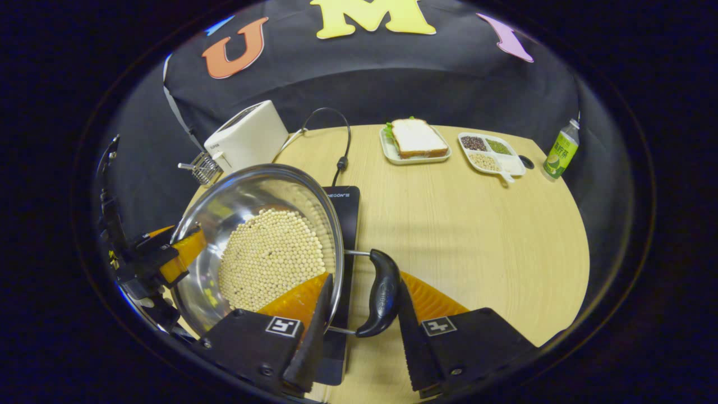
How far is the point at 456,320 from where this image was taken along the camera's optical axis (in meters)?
0.06

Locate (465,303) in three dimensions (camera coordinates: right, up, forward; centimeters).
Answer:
(14.1, -14.8, 17.9)

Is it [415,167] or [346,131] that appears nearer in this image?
[415,167]

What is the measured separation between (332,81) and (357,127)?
194mm

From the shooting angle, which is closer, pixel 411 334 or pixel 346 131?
pixel 411 334

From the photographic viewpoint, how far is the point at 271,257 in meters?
0.19

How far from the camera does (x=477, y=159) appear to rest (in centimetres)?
31.3

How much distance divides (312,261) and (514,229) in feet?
1.05

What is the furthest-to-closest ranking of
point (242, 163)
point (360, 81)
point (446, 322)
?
point (360, 81)
point (242, 163)
point (446, 322)

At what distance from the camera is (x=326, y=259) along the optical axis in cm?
17.3

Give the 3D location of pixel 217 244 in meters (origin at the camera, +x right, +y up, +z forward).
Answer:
(-0.217, -0.066, 0.206)

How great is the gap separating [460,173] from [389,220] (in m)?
0.19

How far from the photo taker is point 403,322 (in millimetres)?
78

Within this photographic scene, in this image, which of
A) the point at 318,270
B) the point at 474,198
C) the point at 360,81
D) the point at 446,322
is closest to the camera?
the point at 446,322

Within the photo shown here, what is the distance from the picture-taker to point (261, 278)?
0.569 feet

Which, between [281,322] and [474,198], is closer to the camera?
[281,322]

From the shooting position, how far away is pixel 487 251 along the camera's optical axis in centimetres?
21.8

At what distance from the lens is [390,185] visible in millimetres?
323

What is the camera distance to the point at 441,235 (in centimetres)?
25.0

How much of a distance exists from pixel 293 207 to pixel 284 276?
9.7 centimetres

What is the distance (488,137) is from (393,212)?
1.186 feet

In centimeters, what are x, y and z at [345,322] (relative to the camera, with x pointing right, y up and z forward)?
(-1.6, -13.4, 14.8)

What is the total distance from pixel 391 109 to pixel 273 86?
40.2 centimetres
